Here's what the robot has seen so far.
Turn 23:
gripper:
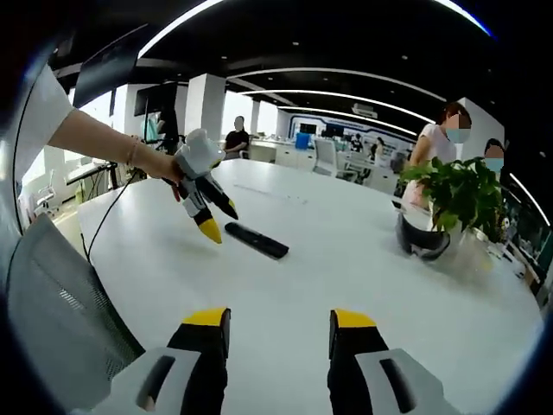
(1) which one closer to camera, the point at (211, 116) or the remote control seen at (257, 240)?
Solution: The remote control seen at (257, 240).
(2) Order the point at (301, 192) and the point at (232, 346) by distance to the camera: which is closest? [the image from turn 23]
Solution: The point at (232, 346).
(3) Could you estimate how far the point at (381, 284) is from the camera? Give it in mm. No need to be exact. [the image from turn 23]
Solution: 287 mm.
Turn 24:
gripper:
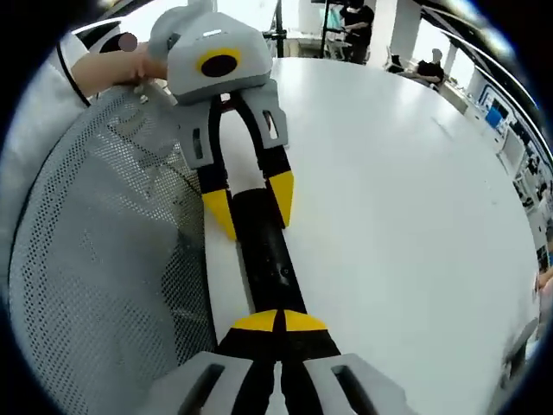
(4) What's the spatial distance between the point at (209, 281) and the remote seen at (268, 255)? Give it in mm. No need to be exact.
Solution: 59 mm.
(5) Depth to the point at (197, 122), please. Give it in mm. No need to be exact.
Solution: 120 mm.
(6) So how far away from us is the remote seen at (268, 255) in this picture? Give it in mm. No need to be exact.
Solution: 147 mm.
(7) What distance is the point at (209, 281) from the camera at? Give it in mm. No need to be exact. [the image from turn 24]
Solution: 150 mm.
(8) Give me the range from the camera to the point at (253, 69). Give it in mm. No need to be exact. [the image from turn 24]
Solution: 89 mm.
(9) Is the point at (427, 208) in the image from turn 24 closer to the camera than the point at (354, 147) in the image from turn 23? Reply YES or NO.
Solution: YES.
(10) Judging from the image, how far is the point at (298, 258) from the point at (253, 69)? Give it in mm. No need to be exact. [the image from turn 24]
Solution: 155 mm.
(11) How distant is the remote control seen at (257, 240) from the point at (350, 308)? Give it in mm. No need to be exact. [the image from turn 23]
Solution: 213 mm.
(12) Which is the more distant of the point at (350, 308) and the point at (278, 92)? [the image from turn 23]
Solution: The point at (278, 92).
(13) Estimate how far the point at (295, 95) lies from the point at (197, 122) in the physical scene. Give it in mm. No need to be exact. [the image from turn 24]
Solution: 272 mm.
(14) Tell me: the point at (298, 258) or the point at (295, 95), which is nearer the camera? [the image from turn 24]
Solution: The point at (298, 258).
